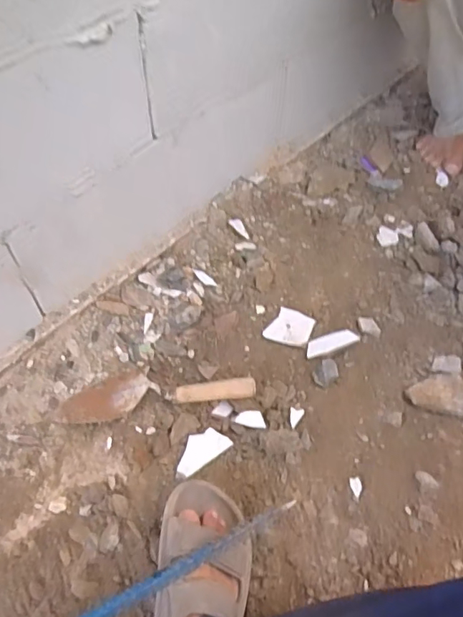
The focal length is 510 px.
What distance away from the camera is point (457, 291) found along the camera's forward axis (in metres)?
0.896

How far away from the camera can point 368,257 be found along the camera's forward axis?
0.952 metres

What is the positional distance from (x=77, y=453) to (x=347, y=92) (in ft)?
3.087

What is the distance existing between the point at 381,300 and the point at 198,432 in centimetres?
39.6

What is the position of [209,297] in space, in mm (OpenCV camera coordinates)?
(-39, -19, 895)

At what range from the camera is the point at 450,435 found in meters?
0.765

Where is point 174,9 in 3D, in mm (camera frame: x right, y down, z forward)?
(-75, -398, 678)

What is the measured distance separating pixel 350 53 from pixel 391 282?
518mm

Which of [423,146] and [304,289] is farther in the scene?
[423,146]

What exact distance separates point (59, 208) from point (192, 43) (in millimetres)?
305

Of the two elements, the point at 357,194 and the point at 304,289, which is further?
the point at 357,194

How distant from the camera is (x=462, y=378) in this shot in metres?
0.808

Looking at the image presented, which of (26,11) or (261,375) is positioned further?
(261,375)

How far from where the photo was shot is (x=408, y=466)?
29.35 inches

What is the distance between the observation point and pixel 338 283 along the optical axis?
920 mm

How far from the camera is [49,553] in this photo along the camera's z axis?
2.176 ft

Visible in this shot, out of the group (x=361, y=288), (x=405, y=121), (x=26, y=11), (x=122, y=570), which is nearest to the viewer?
(x=26, y=11)

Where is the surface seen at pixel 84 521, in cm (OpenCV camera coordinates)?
(-19.7, 28.6, 68.6)

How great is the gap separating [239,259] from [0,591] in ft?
2.027

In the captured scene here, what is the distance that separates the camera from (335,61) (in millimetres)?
1053

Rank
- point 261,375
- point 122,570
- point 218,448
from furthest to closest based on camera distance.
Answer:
point 261,375 → point 218,448 → point 122,570

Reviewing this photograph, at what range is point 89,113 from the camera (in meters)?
0.665

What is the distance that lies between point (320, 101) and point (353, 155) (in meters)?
0.132
